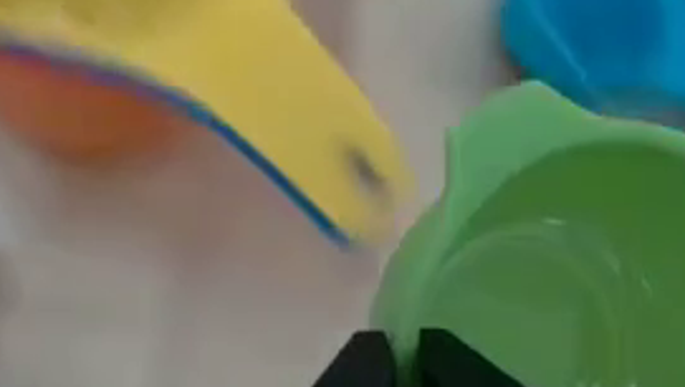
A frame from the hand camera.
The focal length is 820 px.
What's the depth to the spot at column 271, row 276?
242 millimeters
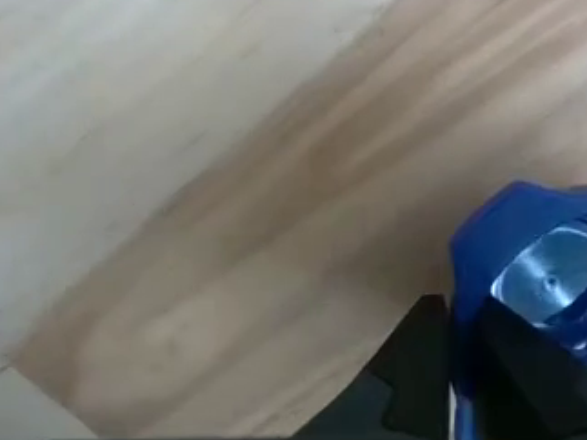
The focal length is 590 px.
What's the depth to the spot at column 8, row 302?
107 millimeters
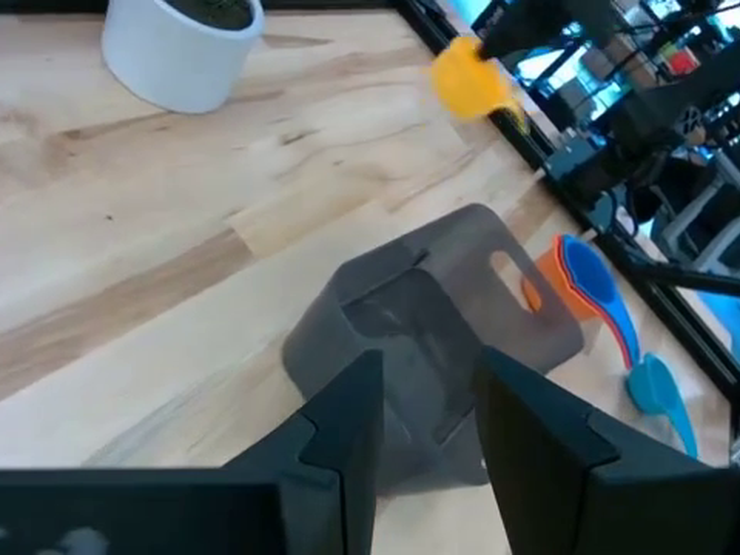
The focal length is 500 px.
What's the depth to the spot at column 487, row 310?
430 millimeters
